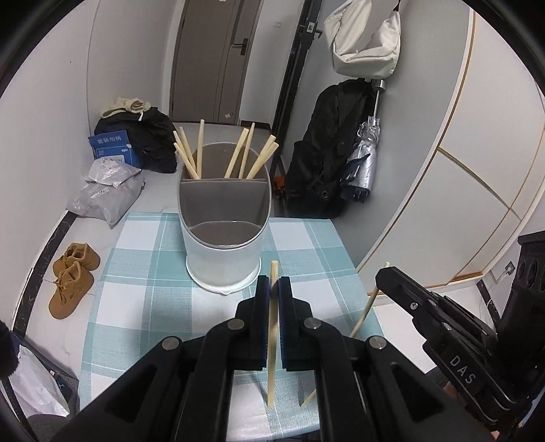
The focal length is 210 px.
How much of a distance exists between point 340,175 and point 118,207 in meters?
0.98

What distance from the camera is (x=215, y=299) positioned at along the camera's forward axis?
0.28 m

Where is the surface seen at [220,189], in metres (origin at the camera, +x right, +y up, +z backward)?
(-0.062, 0.051, -0.246)

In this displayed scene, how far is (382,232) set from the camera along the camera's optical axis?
1.503 ft

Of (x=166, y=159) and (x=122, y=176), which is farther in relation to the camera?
(x=166, y=159)

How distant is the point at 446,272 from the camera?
0.70 metres

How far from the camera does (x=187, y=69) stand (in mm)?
1692

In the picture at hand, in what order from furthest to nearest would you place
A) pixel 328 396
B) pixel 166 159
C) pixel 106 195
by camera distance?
pixel 166 159 → pixel 106 195 → pixel 328 396

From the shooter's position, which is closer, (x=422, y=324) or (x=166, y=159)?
(x=422, y=324)

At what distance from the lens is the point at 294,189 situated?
1.979ft

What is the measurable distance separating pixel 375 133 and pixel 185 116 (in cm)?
241.8

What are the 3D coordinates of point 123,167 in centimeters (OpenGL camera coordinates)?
(-84.2, 36.4, -93.6)

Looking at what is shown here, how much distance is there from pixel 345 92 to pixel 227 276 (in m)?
0.50

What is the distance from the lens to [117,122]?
2.753 ft

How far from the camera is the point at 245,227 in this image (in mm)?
239

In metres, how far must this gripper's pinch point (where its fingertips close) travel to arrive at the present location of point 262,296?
0.04

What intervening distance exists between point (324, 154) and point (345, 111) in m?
0.13

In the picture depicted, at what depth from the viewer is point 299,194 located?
60.0 cm

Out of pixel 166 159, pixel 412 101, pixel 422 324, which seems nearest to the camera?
pixel 422 324

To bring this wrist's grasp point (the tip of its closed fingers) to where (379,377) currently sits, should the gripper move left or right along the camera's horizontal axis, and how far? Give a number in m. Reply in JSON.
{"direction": "right", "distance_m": 0.032}

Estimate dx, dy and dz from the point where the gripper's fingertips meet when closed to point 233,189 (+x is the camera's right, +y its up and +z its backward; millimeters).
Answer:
(-47, 87, -120)

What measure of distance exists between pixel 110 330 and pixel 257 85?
250.6cm

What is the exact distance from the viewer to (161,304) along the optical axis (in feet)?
0.83

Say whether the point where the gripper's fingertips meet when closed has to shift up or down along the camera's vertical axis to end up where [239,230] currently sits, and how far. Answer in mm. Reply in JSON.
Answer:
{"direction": "up", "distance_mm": 36}

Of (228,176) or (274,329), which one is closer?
(274,329)

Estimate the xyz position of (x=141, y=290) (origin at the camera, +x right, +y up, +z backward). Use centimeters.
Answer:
(-19.1, -8.7, -25.7)

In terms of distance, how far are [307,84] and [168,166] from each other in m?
1.00
